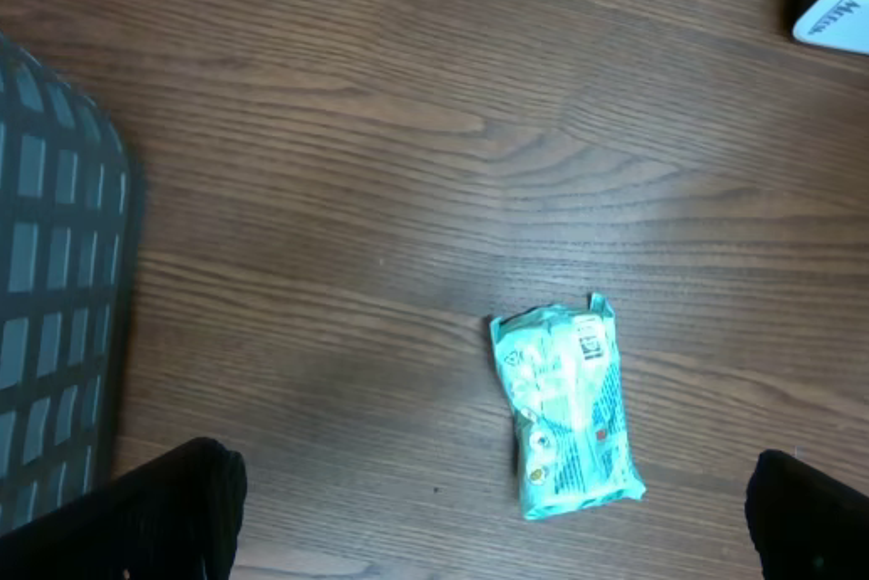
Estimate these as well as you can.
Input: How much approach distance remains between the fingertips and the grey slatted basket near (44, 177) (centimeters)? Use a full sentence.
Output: Only counting the approach direction, the grey slatted basket near (44, 177) is forward of the fingertip plane by 13.9 centimeters.
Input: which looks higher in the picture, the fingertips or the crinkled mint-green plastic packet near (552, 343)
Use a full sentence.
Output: In the picture, the crinkled mint-green plastic packet near (552, 343) appears higher than the fingertips.
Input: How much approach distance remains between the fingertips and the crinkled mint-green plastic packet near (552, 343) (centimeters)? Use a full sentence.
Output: Only counting the approach direction, the crinkled mint-green plastic packet near (552, 343) is forward of the fingertip plane by 20.0 centimeters.
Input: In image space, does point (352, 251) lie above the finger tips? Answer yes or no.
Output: Yes.
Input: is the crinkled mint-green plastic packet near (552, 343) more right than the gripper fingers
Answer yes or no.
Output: Yes.
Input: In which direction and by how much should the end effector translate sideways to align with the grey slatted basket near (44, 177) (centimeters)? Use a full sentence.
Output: The lateral offset of the grey slatted basket near (44, 177) from the gripper fingertips is 17.6 centimeters to the left.
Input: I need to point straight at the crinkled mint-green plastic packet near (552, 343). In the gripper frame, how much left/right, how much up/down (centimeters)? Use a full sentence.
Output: The sideways and vertical offset from the gripper's axis to the crinkled mint-green plastic packet near (552, 343) is 3.7 centimeters to the right and 10.3 centimeters down.
